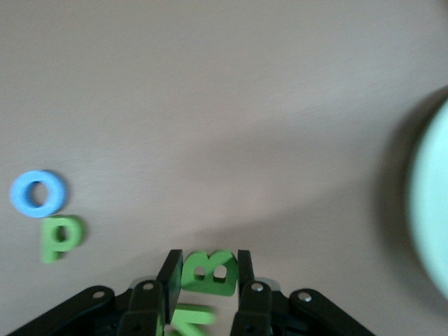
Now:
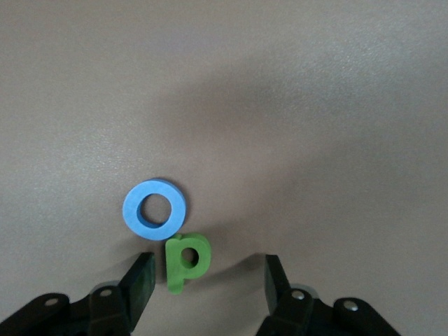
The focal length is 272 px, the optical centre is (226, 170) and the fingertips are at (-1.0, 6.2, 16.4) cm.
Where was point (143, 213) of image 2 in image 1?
[29, 197]
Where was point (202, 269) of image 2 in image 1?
[70, 244]
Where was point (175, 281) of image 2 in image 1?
[47, 252]
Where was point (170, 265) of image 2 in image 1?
[43, 239]
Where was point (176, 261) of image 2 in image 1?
[48, 236]
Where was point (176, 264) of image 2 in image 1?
[47, 238]
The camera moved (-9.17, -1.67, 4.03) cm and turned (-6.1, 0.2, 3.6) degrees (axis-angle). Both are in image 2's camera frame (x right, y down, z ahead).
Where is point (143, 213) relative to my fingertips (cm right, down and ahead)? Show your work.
Match in image 1: (29, 197)
Lens distortion: small
With the camera's turn undone = (29, 197) rotated by (6.1, -0.2, -3.6) degrees = (30, 180)
Disparity in x = 30 - 143 = -113 px
Pixels from centre = 30 - 226 = -196 px
Depth = (focal length * move right - pixels from centre * move ahead) / disparity = (272 * (-9.17) - (-196) * 4.03) / (-113) = (-2494.24 - (-789.88)) / (-113) = -1704.36 / (-113) = 15.1 cm
Right of the camera = (x - centre x) * depth / focal length = (143 - 226) * 15.1 / 272 = -4.6 cm
Down from the camera = (y - centre y) * depth / focal length = (213 - 170) * 15.1 / 272 = 2.4 cm
From the fingertips = (right, down, depth) - fingertips = (-4.6, 2.4, 15.1) - (-1.0, 6.2, 16.4) = (-3.6, -3.8, -1.3) cm
Between the fingers? no
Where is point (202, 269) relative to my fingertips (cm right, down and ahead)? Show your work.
Match in image 1: (70, 244)
Lens distortion: small
With the camera's turn undone = (70, 244) rotated by (6.1, -0.2, -3.6) degrees = (77, 223)
Disparity in x = 77 - 202 = -125 px
Pixels from centre = 77 - 226 = -149 px
Depth = (focal length * move right - pixels from centre * move ahead) / disparity = (272 * (-9.17) - (-149) * 4.03) / (-125) = (-2494.24 - (-600.47)) / (-125) = -1893.77 / (-125) = 15.2 cm
Right of the camera = (x - centre x) * depth / focal length = (202 - 226) * 15.2 / 272 = -1.3 cm
Down from the camera = (y - centre y) * depth / focal length = (269 - 170) * 15.2 / 272 = 5.5 cm
From the fingertips = (right, down, depth) - fingertips = (-1.3, 5.5, 15.2) - (-1.0, 6.2, 16.4) = (-0.3, -0.7, -1.2) cm
Between the fingers? yes
